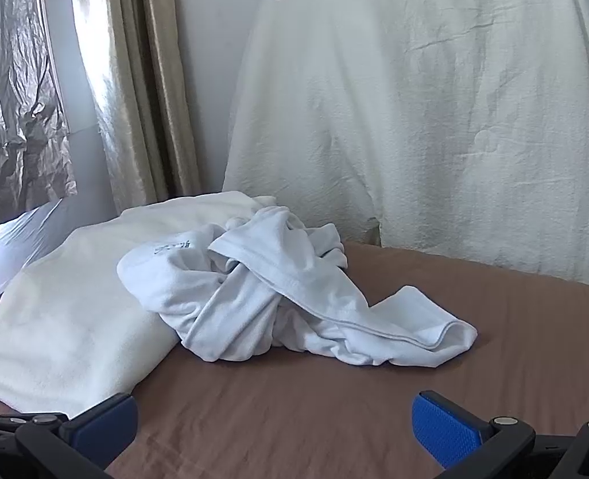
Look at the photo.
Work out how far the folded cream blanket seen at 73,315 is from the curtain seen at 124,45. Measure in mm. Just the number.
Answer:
916
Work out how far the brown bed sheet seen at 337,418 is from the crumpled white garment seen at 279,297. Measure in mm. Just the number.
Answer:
139
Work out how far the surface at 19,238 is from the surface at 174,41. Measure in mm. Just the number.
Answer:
789
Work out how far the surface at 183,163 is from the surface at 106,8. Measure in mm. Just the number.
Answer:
593
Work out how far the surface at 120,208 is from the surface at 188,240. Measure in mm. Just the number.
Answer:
929
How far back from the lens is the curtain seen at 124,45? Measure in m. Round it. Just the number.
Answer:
1.08
